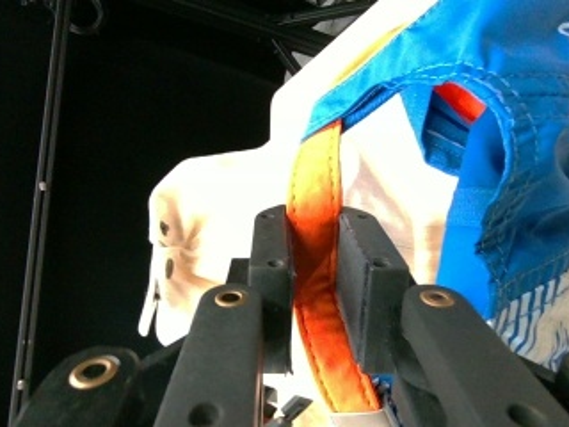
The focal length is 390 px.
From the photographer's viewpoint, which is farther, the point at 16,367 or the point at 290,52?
the point at 290,52

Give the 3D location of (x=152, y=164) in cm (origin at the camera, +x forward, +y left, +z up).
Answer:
(133.9, 46.3, 17.1)

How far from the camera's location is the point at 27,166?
3.673 feet

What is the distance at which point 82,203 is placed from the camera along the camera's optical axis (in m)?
1.19

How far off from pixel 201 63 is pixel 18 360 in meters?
1.18

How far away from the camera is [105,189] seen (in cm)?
124.1

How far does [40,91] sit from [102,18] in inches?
14.39

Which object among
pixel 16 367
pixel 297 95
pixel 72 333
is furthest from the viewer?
pixel 72 333

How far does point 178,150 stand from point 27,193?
0.50m

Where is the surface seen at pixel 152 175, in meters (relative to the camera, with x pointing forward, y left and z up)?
(1.331, 0.460, 0.133)

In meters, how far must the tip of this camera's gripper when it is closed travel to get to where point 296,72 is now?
1.73

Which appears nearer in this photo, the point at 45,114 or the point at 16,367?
the point at 16,367

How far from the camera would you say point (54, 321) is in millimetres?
1096

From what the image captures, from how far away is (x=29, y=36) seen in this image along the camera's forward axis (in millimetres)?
1202

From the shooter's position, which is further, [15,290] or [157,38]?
[157,38]

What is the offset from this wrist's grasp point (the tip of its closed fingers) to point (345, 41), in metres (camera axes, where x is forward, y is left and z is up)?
(0.409, -0.076, 0.240)

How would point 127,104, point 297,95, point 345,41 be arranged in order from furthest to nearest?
point 127,104 → point 297,95 → point 345,41

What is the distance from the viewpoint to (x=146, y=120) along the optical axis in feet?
4.46

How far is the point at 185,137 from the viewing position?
142.6 cm

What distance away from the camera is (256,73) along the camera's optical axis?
1670 millimetres

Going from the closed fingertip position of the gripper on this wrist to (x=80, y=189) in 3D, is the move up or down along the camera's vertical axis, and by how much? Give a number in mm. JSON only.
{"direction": "up", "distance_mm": 84}

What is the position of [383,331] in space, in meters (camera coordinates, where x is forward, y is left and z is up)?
(0.081, -0.021, -0.025)

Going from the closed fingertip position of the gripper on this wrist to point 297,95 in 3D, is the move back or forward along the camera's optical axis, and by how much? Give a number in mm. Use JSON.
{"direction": "forward", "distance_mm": 513}

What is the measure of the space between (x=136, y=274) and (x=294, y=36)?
1.18 m

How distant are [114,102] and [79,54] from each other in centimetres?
19.1

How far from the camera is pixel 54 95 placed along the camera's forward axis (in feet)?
3.87

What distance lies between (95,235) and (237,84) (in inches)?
32.72
